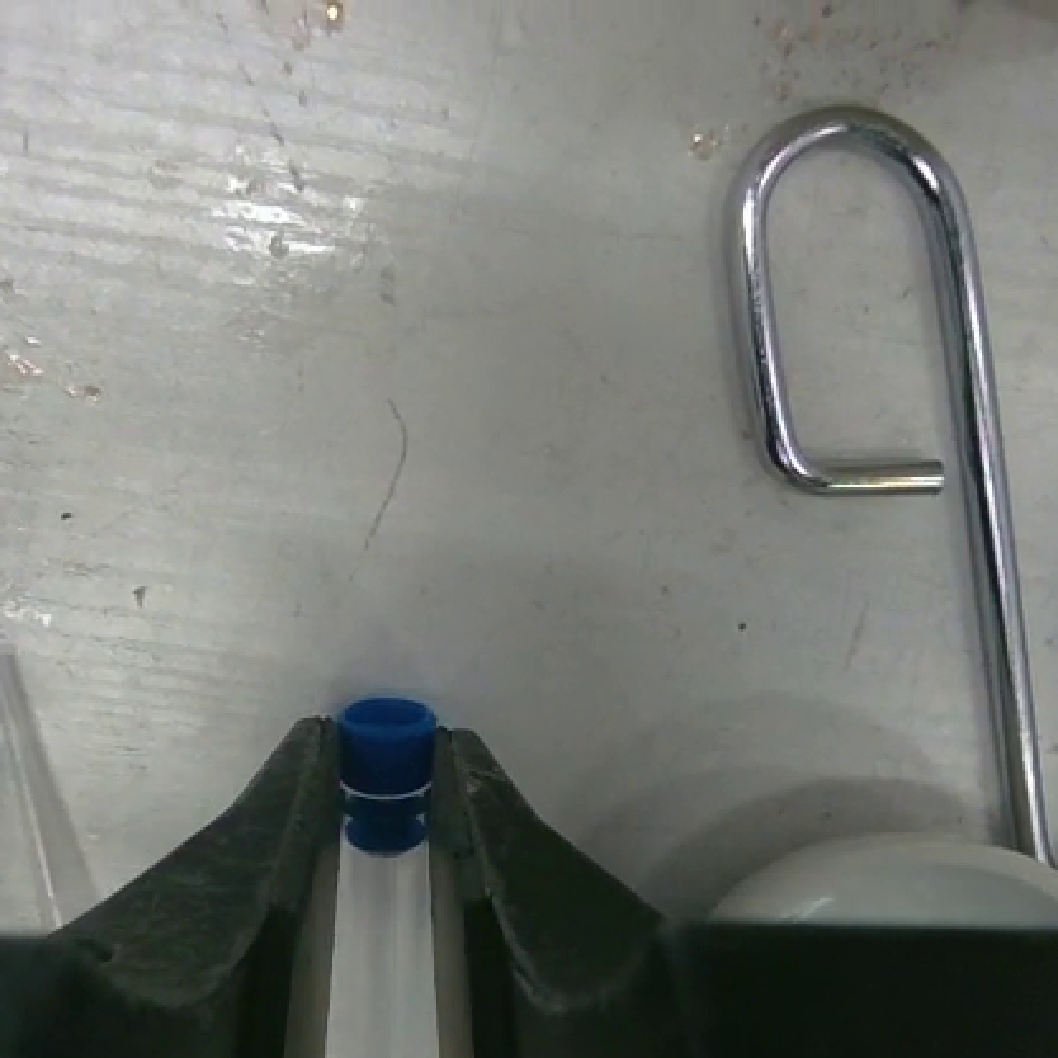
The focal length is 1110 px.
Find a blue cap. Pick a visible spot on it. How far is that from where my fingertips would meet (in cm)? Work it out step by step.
Where the fingertips would meet: at (383, 742), depth ≈ 14.9 cm
Blue cap: at (386, 724), depth ≈ 14.5 cm
Forward = object depth − fingertip depth = 14.5 − 14.9 = -0.4 cm
Right of the fingertips ≈ 0.1 cm
Down from the fingertips ≈ -0.3 cm
Total distance = √(forward² + right² + down²) = √((-0.4)² + 0.1² + (-0.3)²) = 0.5 cm
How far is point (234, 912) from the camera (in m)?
0.08
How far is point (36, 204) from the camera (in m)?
0.14
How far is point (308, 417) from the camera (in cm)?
14.5
